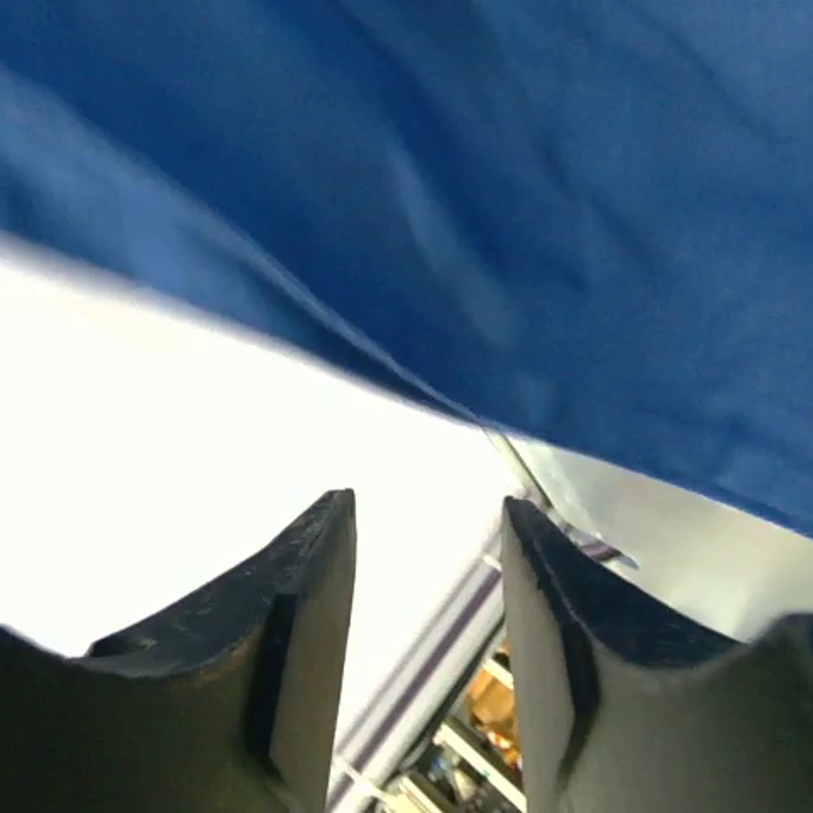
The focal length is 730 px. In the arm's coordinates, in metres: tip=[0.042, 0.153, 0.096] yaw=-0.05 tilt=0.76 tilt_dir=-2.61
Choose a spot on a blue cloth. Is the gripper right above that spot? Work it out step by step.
Blue cloth: pixel (735, 241)
Going straight down, the gripper lands at: (640, 232)
Error right in the image ≈ 0.019 m
Error up in the image ≈ 0.009 m
Image right, in the arm's axes = (cos(yaw), sin(yaw)) = (cos(-0.05), sin(-0.05)) = (0.999, -0.050)
Image up, in the arm's axes = (-sin(yaw), cos(yaw)) = (0.050, 0.999)
Move = error right · image right + error up · image up = 0.019 · (0.999, -0.050) + 0.009 · (0.050, 0.999) = (0.019, 0.008) m
Target = tip + move = (0.042, 0.153) + (0.019, 0.008) = (0.061, 0.161) m
Length of the move = √(0.019² + 0.008²) = 0.021 m
Lined up (within 0.02 m)? 0.021 ≥ 0.02, so no
